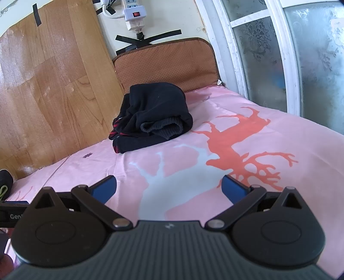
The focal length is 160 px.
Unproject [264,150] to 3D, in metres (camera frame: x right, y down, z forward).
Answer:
(0.122, 0.014, 0.177)

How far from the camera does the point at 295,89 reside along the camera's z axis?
0.26m

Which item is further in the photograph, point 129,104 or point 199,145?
point 129,104

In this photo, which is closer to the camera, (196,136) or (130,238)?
(130,238)

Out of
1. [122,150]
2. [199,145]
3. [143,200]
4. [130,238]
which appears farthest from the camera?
[122,150]

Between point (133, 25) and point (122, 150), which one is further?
point (133, 25)

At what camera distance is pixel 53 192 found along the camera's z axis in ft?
0.23

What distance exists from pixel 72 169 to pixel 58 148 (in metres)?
0.19

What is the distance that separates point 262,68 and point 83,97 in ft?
1.81

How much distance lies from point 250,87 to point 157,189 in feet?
1.60

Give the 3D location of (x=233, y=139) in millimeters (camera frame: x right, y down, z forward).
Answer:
(98, 1, 227)

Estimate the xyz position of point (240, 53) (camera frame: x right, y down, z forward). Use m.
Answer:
(0.243, -0.287, 0.441)

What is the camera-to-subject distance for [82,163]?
34.0cm

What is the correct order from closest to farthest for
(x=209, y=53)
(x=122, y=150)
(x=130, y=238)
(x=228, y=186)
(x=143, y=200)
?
1. (x=130, y=238)
2. (x=228, y=186)
3. (x=143, y=200)
4. (x=122, y=150)
5. (x=209, y=53)

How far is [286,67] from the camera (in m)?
0.25

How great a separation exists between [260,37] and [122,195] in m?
0.49

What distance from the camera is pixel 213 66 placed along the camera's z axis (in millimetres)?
508

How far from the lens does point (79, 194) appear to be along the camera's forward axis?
2.90 inches

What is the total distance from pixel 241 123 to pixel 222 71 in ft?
1.09

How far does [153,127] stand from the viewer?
0.963 feet

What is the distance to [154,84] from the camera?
387 millimetres

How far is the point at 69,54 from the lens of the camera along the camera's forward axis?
0.38 meters

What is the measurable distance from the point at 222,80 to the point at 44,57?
0.63 metres
